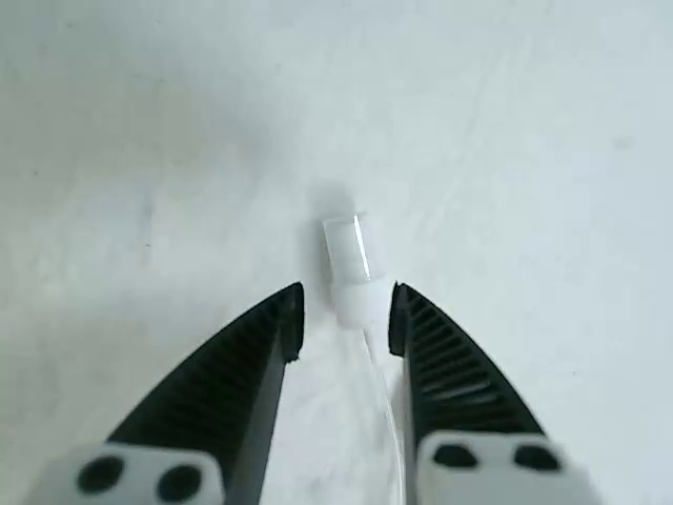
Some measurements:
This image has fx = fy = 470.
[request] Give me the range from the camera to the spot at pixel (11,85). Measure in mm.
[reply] 170
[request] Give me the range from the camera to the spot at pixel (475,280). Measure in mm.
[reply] 212
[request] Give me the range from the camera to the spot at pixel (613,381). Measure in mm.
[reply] 228
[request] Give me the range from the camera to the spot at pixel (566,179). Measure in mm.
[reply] 220
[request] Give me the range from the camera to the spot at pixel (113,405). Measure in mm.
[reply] 180
